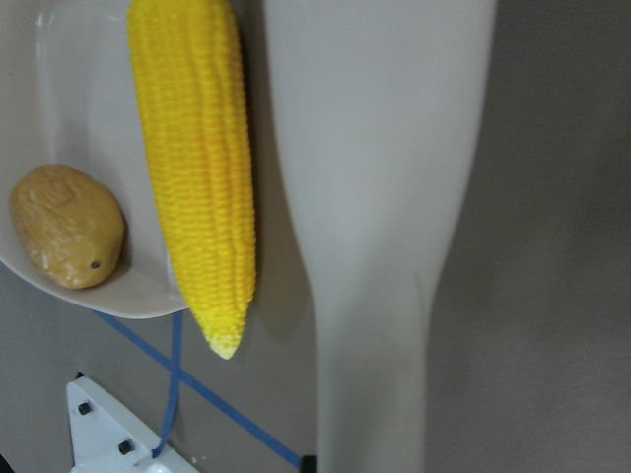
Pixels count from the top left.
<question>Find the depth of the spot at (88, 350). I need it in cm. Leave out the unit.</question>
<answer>40.8</answer>
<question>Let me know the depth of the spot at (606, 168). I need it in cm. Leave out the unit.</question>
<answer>14.6</answer>
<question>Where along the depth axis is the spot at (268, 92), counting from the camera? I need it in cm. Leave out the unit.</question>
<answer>21.4</answer>
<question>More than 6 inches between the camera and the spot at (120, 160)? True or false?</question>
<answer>True.</answer>
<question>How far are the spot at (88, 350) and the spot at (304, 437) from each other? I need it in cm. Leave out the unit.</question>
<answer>24.3</answer>
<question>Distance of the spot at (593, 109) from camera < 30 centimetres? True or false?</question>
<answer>True.</answer>
